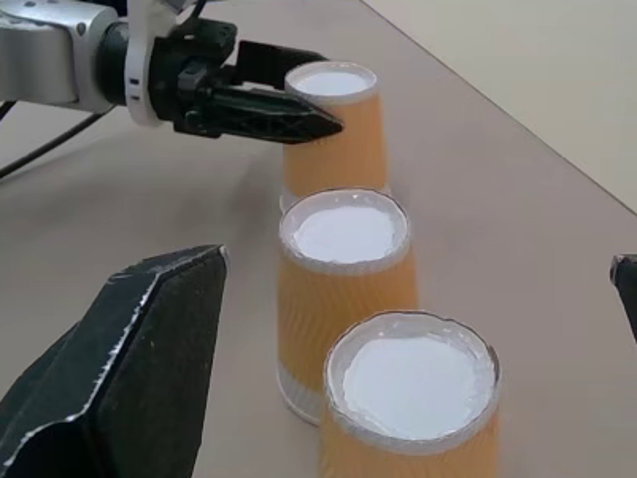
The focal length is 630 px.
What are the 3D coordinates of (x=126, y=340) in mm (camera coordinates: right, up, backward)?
(-20, -11, -68)

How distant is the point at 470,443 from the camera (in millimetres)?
172

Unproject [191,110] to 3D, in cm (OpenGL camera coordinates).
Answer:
(-6.8, 7.0, -34.6)

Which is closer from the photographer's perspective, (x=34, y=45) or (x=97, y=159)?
(x=34, y=45)

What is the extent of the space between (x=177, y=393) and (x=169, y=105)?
0.297 meters

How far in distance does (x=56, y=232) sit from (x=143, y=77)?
0.110m

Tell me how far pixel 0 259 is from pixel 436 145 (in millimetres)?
289

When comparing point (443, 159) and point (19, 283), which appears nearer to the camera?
point (19, 283)

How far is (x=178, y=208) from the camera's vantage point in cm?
39.9

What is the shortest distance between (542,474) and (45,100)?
324mm

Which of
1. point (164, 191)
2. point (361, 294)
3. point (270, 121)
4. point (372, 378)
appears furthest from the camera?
point (164, 191)

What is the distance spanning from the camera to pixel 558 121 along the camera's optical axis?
18.76 inches

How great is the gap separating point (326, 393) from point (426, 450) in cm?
3.4

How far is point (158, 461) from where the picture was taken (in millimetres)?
72

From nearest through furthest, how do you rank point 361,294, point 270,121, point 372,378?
point 372,378, point 361,294, point 270,121

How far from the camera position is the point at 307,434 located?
0.871 ft

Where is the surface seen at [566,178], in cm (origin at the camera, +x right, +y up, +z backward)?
(16.8, 4.2, -41.2)

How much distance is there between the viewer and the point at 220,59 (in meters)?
0.358

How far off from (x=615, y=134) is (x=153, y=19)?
336mm

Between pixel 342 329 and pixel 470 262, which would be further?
pixel 470 262

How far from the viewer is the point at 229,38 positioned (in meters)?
0.362

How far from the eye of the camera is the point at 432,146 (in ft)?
1.490

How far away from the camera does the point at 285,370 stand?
0.269 meters
